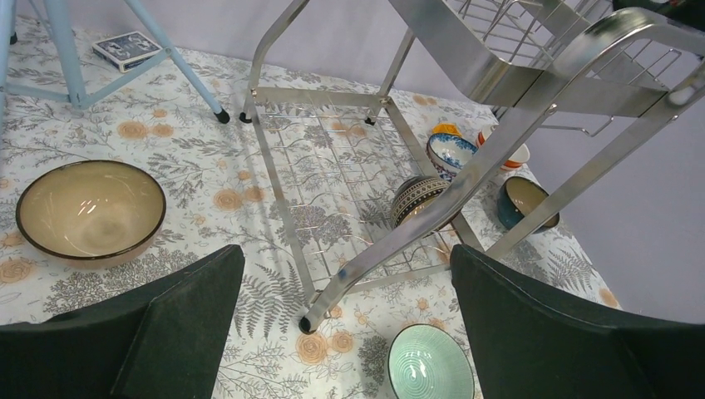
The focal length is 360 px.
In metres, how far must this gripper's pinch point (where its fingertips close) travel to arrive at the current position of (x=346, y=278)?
0.204

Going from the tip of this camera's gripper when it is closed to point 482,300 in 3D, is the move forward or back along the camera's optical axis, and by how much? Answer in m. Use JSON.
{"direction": "back", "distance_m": 0.034}

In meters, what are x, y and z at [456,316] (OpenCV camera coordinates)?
(0.155, 0.171, 0.540)

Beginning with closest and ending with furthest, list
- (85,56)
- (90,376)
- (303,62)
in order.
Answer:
(90,376) → (85,56) → (303,62)

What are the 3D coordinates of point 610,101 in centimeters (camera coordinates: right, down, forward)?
(21.1, -8.3, 29.0)

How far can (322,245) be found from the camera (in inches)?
20.84

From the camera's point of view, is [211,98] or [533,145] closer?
[211,98]

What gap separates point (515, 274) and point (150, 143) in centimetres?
56.0

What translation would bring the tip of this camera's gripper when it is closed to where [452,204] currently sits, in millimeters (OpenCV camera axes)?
(82, -18, 141)

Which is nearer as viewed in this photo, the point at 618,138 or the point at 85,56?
the point at 618,138

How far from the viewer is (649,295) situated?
71.6 centimetres

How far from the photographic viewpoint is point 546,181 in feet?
3.014

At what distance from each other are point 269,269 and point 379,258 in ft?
0.667

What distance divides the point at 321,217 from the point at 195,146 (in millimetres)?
224

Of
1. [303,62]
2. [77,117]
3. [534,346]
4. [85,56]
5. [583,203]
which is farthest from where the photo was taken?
[583,203]

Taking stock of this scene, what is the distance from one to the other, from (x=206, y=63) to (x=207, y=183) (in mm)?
301

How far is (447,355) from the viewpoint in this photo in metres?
0.442

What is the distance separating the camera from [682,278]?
67.2 cm

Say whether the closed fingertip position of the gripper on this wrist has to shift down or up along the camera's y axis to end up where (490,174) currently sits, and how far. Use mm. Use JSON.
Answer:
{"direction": "up", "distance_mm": 41}

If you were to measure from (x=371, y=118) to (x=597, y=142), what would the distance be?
52.6 centimetres

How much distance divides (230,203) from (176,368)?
44.8cm

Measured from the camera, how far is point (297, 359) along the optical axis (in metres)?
0.419

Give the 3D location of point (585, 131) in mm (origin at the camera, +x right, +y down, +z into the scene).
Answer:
(534, -165, 817)

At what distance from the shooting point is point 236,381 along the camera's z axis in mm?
382

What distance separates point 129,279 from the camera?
0.405 m

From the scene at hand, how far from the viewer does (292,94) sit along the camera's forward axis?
620mm

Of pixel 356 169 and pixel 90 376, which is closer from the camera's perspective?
pixel 90 376
